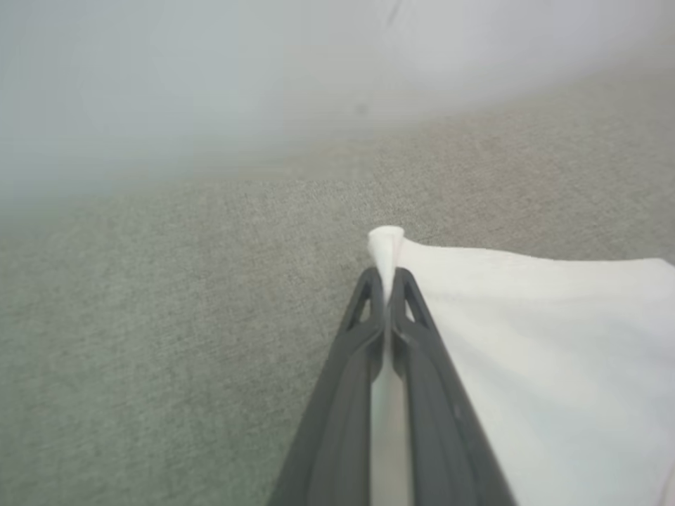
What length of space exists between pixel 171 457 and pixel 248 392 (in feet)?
0.080

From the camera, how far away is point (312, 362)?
10.7 cm

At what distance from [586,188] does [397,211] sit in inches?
4.21

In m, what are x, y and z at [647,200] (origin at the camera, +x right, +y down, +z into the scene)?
(0.164, -0.028, 0.162)

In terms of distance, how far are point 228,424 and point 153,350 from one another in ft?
0.112

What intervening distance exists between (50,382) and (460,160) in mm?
191

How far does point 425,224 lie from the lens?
0.488ft

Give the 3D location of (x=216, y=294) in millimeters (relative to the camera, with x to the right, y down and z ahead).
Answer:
(-42, 15, 122)

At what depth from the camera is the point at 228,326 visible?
0.114 m

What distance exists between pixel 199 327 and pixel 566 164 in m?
0.202

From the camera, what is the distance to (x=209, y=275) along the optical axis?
0.128 m

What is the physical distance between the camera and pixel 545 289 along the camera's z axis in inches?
5.31

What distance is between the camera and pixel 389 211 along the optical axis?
0.154 metres

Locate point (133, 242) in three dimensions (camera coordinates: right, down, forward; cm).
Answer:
(-8.0, -0.4, 14.1)

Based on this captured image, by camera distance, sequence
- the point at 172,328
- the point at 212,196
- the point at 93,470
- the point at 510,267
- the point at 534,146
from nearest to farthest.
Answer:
the point at 93,470
the point at 172,328
the point at 510,267
the point at 212,196
the point at 534,146

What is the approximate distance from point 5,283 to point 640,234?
0.264 metres

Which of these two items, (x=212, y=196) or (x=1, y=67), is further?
(x=1, y=67)

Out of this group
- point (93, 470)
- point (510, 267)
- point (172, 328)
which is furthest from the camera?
point (510, 267)

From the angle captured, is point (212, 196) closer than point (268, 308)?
No

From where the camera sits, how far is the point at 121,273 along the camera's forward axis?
129 mm

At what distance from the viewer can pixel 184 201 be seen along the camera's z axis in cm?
16.0

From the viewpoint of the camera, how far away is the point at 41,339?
0.365ft
